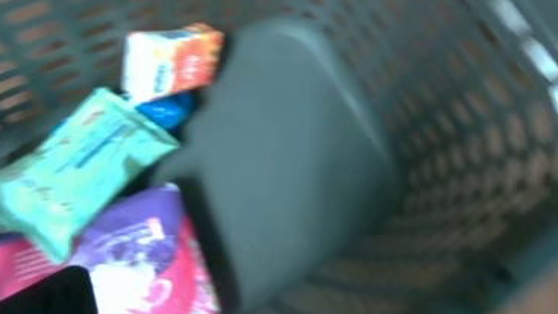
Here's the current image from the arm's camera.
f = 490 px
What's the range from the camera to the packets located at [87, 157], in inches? It's 15 inches away.
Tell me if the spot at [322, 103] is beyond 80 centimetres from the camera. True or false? false
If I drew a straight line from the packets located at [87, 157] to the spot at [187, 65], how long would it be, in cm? Estimated: 11 centimetres.
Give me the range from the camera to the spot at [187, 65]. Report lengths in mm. Estimated at 413 millimetres.
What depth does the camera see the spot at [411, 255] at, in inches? The camera is 12 inches from the spot at [411, 255].
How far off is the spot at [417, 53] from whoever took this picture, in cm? Roughly 39 centimetres.
